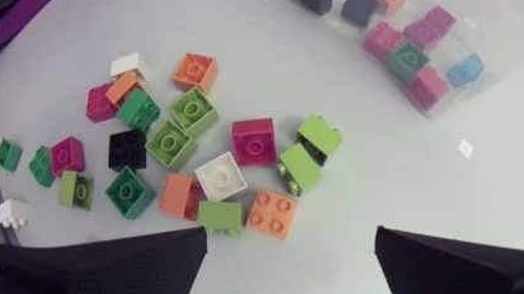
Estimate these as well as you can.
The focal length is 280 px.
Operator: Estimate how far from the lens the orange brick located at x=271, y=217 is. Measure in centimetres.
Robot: 20.7 cm
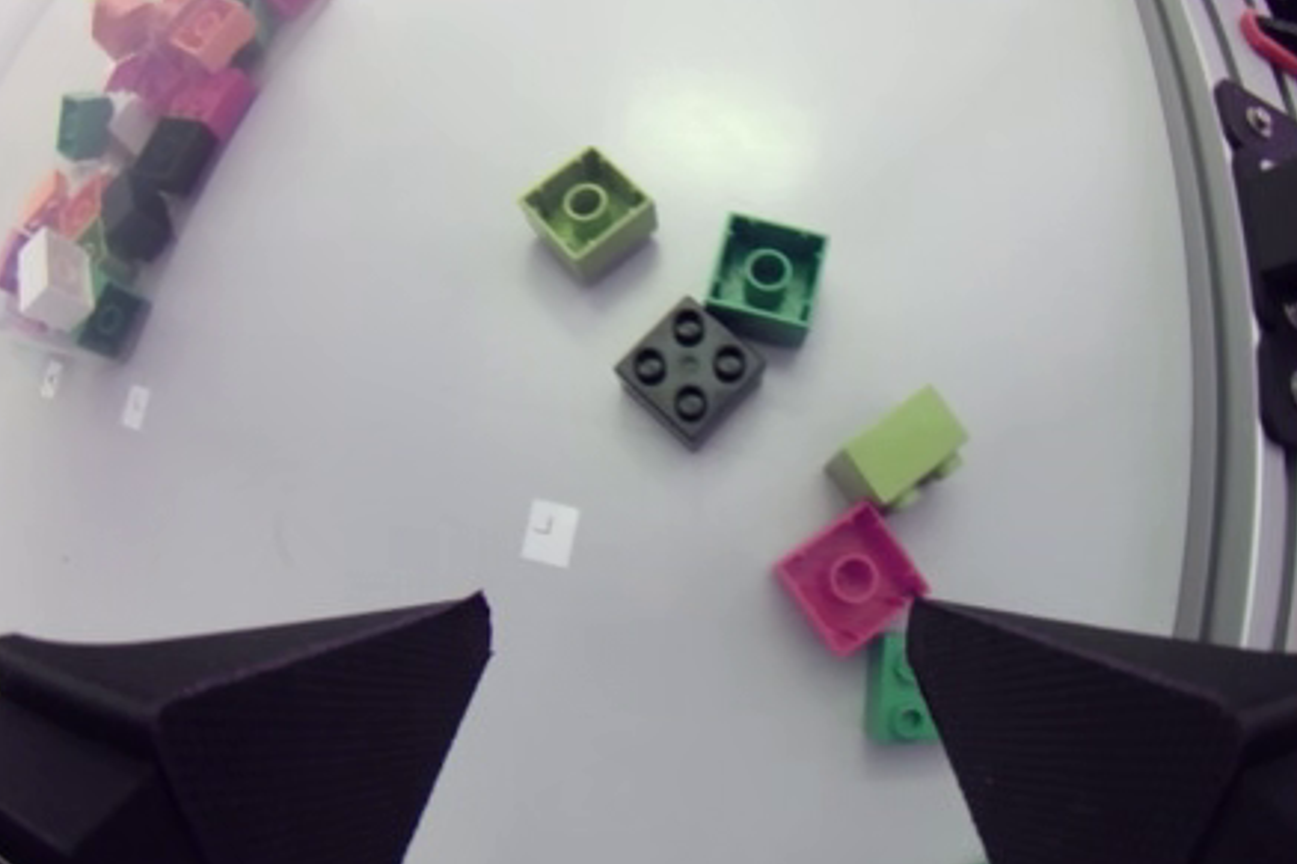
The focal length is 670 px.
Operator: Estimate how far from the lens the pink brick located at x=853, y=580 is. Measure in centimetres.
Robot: 17.9 cm
